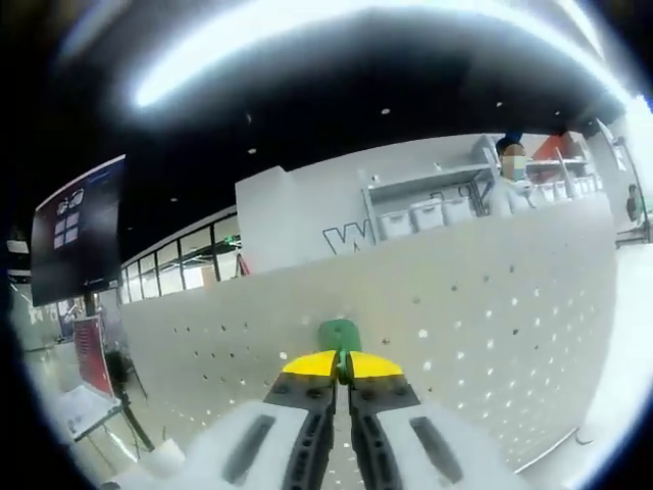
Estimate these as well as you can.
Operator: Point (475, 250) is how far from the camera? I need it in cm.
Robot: about 12.6cm
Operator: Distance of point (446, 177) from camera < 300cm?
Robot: yes
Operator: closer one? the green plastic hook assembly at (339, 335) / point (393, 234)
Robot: the green plastic hook assembly at (339, 335)
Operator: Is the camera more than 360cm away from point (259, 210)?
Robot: no
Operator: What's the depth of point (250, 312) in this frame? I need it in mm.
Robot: about 150mm
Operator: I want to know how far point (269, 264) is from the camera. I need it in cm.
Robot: about 263.7cm
